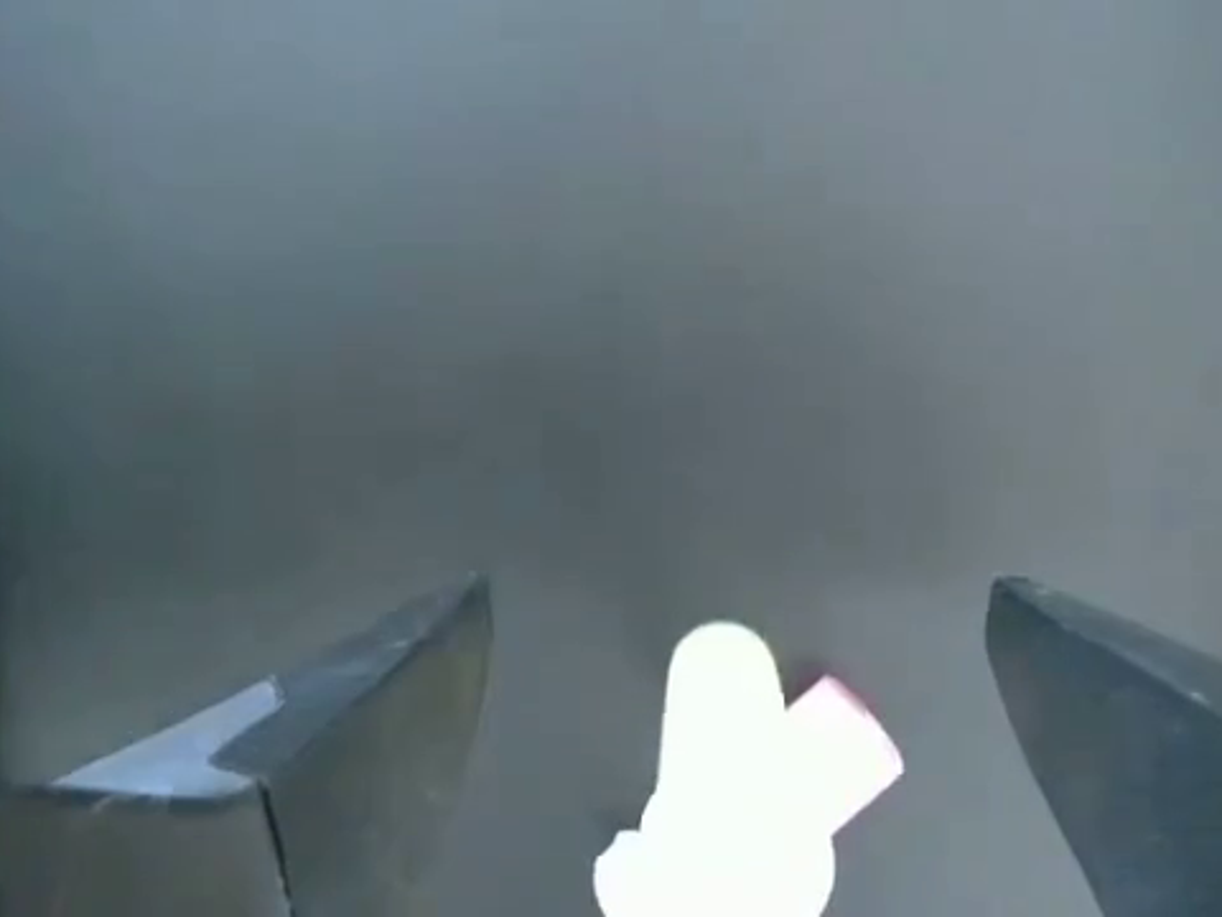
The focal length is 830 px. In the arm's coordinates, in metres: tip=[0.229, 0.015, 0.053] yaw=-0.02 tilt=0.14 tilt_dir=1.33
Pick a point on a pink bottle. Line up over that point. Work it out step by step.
Pink bottle: at (849, 739)
Where the gripper would land: (707, 486)
Offset right in the image ≈ 0.032 m
Offset up in the image ≈ -0.057 m
Image right, in the arm's axes = (cos(yaw), sin(yaw)) = (cos(-0.02), sin(-0.02)) = (1.000, -0.020)
Image up, in the arm's axes = (-sin(yaw), cos(yaw)) = (0.020, 1.000)
Move = offset right × image right + offset up × image up = 0.032 × (1.000, -0.020) + (-0.057) × (0.020, 1.000) = (0.031, -0.058) m
New position = tip + move = (0.229, 0.015) + (0.031, -0.058) = (0.260, -0.043) m
Length of the move = √(0.031² + (-0.058)²) = 0.066 m
Lined up before the move (within 0.02 m)? 0.066 ≥ 0.02, so no
